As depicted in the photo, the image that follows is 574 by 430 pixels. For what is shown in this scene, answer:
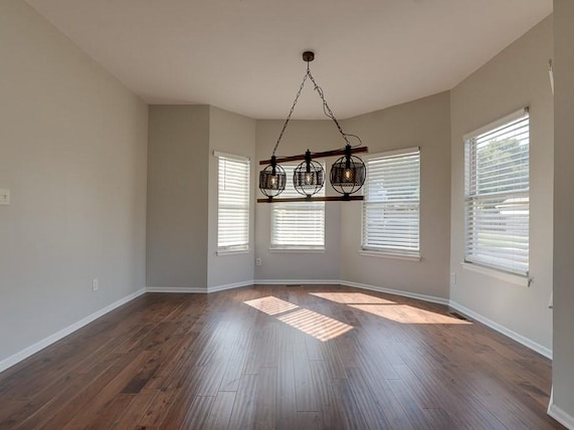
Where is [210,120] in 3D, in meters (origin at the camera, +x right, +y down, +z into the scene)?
(-1.13, -1.39, 4.82)

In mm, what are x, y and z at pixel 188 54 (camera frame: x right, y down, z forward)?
(-1009, -1637, 3347)

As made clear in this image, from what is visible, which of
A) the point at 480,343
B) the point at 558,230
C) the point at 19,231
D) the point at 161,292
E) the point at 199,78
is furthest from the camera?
the point at 161,292

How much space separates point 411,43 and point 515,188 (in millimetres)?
1699

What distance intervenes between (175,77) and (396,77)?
2.61 meters

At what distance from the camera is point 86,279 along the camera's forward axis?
3.42 m

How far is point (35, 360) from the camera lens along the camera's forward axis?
2555mm

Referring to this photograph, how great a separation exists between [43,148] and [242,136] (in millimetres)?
2952

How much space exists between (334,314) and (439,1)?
3.14 m

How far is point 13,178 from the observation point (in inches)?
96.2

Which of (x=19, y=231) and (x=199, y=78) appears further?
(x=199, y=78)

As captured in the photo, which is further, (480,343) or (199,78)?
(199,78)

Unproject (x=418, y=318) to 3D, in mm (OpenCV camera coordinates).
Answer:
(1477, 1169, 3741)

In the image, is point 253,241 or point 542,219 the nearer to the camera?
point 542,219

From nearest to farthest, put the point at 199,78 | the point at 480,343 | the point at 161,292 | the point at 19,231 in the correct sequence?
the point at 19,231
the point at 480,343
the point at 199,78
the point at 161,292

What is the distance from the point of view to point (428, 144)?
14.7 feet

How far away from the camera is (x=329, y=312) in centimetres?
391

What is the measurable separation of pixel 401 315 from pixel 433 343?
795 mm

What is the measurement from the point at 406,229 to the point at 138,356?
3.71m

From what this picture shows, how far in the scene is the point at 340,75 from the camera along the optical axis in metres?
3.84

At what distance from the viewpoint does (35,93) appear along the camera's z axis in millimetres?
2670

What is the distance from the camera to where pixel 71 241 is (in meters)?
3.15

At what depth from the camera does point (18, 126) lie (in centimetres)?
249
